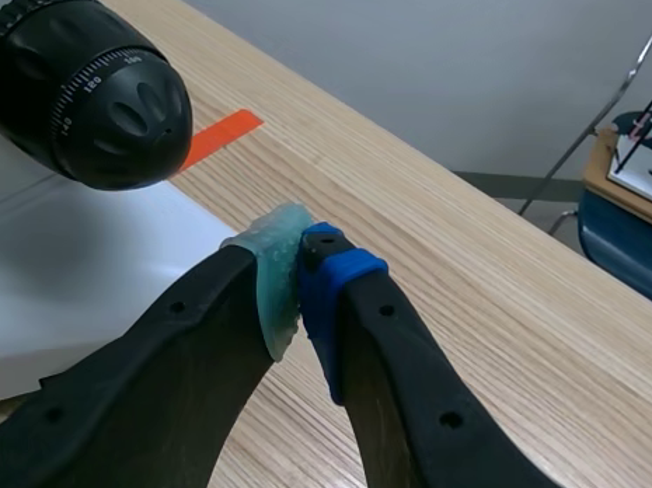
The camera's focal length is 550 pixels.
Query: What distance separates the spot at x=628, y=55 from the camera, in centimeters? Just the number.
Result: 108.0
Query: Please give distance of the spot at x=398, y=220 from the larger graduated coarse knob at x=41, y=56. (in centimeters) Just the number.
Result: 23.2
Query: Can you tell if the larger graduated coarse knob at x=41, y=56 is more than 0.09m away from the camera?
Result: yes
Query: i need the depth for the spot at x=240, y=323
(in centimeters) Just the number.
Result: 10.4
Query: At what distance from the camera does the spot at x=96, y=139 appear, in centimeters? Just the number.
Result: 16.4
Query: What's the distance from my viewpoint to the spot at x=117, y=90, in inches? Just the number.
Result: 6.5
